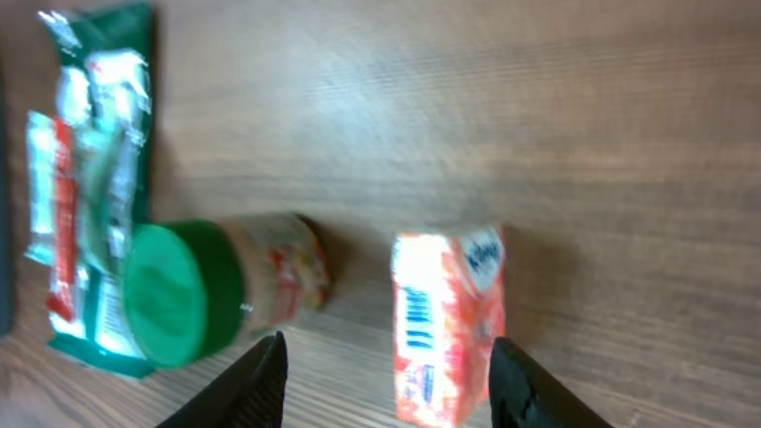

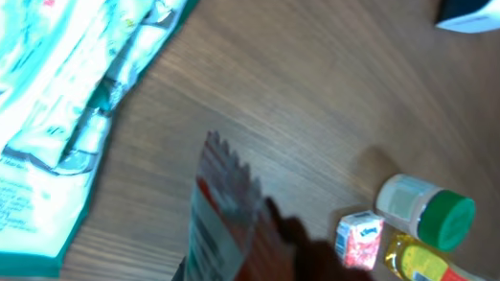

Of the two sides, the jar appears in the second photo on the right.
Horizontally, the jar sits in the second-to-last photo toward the left.
